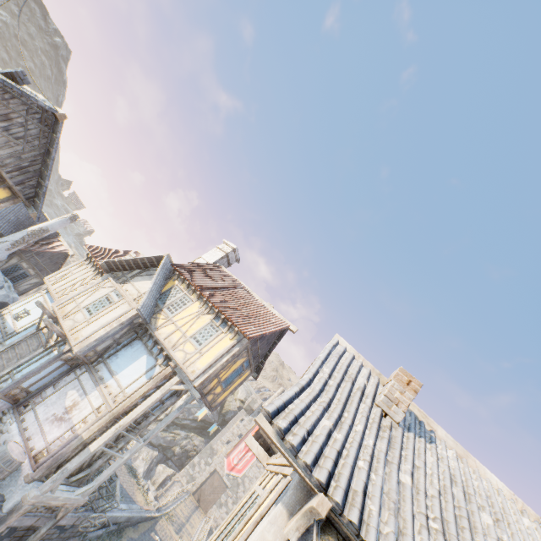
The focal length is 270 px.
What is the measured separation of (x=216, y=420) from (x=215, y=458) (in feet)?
16.9

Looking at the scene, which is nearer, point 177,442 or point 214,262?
point 214,262

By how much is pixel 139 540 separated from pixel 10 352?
1533cm

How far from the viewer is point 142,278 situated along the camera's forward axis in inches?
603

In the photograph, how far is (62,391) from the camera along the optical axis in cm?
1193

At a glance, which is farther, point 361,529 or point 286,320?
point 286,320

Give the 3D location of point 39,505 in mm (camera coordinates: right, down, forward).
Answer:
(-8280, 8401, 9688)

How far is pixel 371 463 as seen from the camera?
13.0 feet

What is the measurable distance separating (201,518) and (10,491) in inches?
1241

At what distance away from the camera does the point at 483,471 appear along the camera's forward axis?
5586 mm

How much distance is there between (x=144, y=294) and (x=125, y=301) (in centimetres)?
98

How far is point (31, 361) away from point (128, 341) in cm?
386

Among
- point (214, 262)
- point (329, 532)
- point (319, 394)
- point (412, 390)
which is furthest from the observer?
point (214, 262)

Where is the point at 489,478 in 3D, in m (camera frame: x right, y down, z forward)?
(4.48, 4.24, 5.53)

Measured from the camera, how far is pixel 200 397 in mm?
12680

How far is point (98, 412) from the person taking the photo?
1134 centimetres

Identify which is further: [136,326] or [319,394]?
[136,326]

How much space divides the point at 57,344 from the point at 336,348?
13.0 meters

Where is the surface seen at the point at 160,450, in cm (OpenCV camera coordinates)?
(-1593, 2606, 3906)

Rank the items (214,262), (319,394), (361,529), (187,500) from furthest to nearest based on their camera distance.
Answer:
(187,500), (214,262), (319,394), (361,529)

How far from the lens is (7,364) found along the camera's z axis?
11.9 metres

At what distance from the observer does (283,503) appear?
135 inches

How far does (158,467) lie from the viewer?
3791 centimetres
